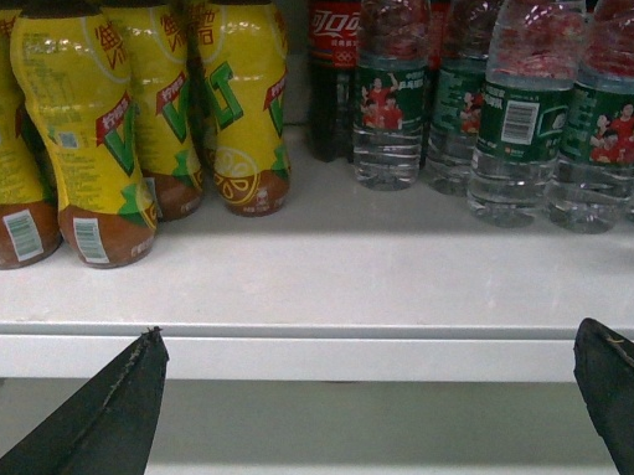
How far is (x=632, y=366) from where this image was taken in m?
0.08

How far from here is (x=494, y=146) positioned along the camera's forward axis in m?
0.39

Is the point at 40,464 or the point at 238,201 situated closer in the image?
the point at 40,464

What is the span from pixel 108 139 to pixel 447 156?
0.29 metres

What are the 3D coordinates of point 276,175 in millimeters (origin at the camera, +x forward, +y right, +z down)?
(417, -35, -52)

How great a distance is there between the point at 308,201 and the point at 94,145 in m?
0.20

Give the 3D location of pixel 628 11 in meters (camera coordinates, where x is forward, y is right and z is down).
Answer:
(0.332, 0.211, -0.153)

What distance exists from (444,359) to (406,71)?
24.3 centimetres

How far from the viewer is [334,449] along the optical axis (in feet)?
1.72

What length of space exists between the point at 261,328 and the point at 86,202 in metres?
0.14

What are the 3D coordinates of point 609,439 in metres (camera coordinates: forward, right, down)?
(0.089, 0.054, 0.037)

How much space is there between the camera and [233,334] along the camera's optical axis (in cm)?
31.6

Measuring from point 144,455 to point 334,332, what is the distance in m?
0.23

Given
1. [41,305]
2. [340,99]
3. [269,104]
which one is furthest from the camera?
[340,99]

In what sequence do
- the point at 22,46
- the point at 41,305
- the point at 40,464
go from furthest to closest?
the point at 41,305, the point at 22,46, the point at 40,464

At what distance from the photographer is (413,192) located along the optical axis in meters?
0.47

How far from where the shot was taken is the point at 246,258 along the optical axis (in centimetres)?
37.9

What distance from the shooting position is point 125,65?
1.029ft

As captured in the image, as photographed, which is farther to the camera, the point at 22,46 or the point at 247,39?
the point at 247,39

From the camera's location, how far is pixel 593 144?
0.37m

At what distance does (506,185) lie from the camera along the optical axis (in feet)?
1.30

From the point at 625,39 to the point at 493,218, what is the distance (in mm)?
159

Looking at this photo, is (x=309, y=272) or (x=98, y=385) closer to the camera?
(x=98, y=385)
